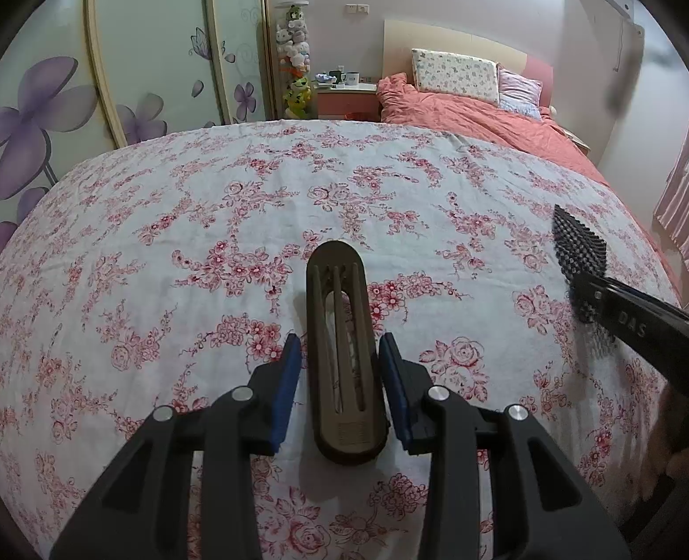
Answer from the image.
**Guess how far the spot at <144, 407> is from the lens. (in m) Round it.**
About 0.10 metres

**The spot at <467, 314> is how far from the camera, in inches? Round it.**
About 6 inches

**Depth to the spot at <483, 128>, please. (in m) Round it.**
About 1.10 metres

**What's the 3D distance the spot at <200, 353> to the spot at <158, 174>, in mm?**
About 257 millimetres

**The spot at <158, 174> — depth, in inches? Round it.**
About 10 inches

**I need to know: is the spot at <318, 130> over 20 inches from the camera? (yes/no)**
No

